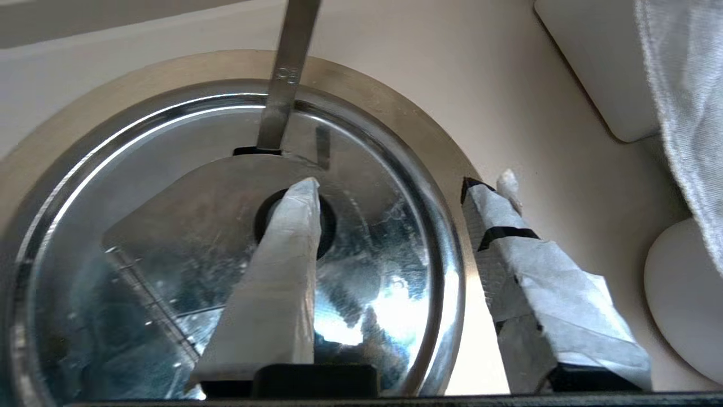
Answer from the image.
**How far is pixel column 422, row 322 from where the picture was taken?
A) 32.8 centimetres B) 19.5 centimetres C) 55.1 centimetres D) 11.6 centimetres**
B

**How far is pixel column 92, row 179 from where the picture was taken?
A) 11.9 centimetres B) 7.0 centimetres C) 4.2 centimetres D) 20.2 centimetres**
D

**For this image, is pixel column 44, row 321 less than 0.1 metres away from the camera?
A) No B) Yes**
A

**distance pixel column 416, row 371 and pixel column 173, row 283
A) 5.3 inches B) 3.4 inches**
A

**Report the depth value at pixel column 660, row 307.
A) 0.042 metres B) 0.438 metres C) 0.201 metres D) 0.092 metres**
C

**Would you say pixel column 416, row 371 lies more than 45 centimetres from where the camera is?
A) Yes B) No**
B

